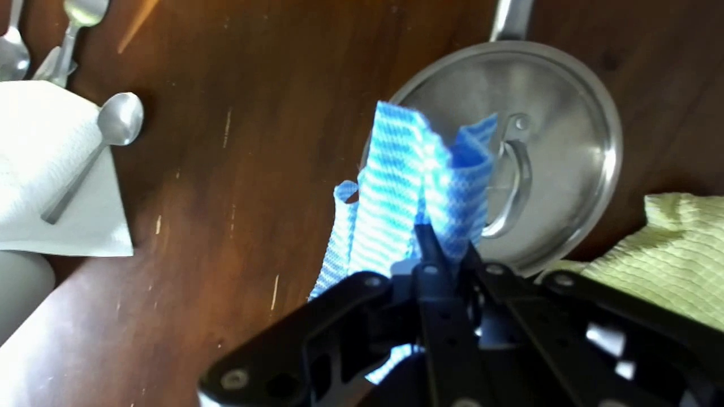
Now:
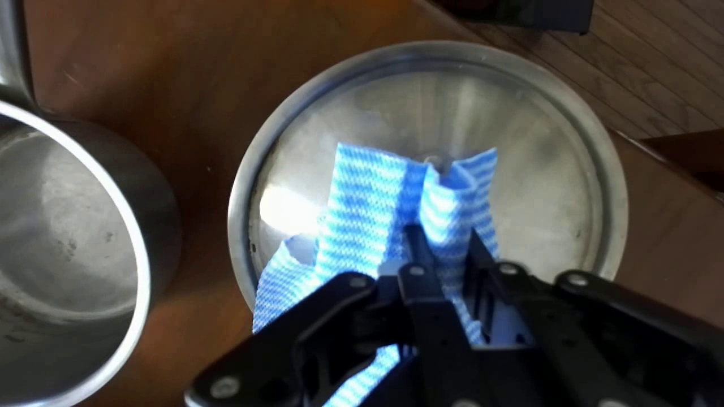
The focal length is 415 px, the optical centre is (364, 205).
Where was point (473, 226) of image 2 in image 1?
moved
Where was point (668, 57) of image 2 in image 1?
out of view
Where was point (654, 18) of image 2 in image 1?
out of view
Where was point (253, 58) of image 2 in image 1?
out of view
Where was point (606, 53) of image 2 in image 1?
out of view
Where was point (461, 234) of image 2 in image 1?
moved
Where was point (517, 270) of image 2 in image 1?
on the gripper
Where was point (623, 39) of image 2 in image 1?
out of view
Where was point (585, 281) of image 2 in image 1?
on the gripper
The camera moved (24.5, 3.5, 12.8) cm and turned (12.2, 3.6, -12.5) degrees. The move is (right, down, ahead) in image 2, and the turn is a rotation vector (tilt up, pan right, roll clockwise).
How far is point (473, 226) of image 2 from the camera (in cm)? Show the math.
Same point in image 1: it moved, so can't triangulate
Depth ≈ 15.4 cm
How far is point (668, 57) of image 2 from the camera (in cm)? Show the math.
Same point in image 1: out of view, so can't triangulate
Depth ≈ 103.2 cm
